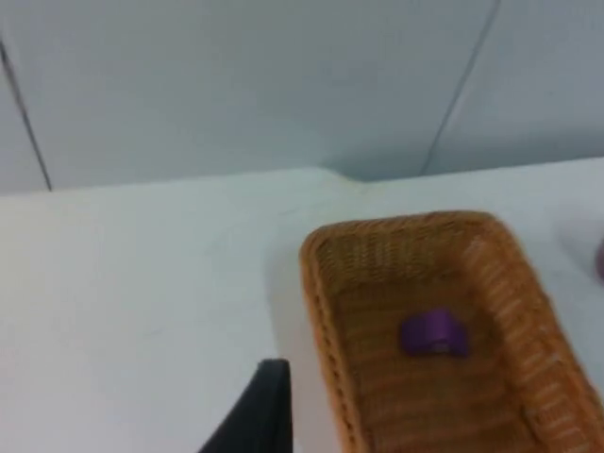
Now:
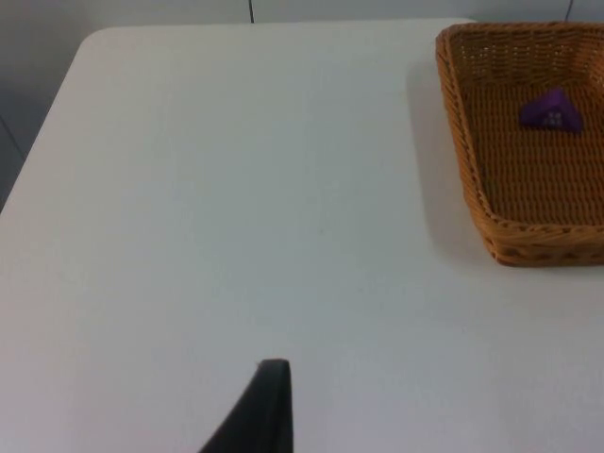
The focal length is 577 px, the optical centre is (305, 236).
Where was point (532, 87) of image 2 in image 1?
[408, 283]
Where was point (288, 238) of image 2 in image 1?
out of view
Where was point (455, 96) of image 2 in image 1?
[332, 356]
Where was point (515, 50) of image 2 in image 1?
[389, 249]
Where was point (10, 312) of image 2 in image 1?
out of view
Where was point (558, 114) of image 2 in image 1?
[445, 345]
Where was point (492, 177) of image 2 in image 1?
[380, 447]
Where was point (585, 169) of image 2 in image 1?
[479, 417]
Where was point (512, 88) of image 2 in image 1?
[387, 287]
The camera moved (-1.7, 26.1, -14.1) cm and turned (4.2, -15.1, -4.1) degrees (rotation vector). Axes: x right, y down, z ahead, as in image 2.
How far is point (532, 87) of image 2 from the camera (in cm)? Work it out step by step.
Match in image 1: (408, 283)
Lens distortion: small
With the camera's turn undone = (408, 283) rotated by (-4.2, 15.1, 4.1) degrees = (573, 346)
Disparity in y = 346 - 87 = 259 px
Pixels from centre = 346 - 236 = 110 px
Depth = (focal length · move down - pixels from centre · move ahead) / disparity = (577 · 26.1 - 110 · (-14.1)) / 259 = (15059.7 - (-1551)) / 259 = 16610.7 / 259 = 64.1 cm
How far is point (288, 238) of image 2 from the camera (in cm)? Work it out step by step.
Match in image 1: out of view, so can't triangulate
Estimated depth ≈ 52.2 cm
